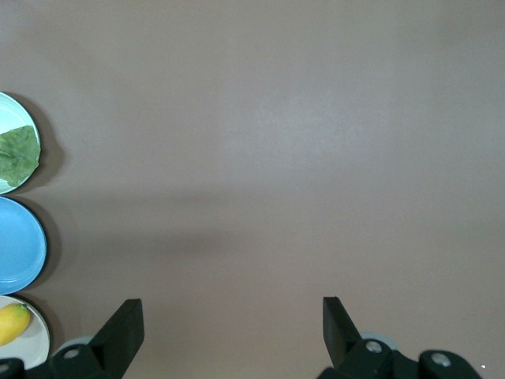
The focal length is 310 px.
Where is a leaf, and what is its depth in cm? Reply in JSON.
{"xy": [20, 149], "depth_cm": 57.8}
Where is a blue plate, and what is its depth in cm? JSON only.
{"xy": [24, 246], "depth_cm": 60.5}
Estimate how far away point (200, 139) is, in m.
0.595
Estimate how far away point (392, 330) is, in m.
0.640
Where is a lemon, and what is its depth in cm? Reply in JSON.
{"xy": [14, 315], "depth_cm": 58.3}
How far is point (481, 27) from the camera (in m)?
0.577
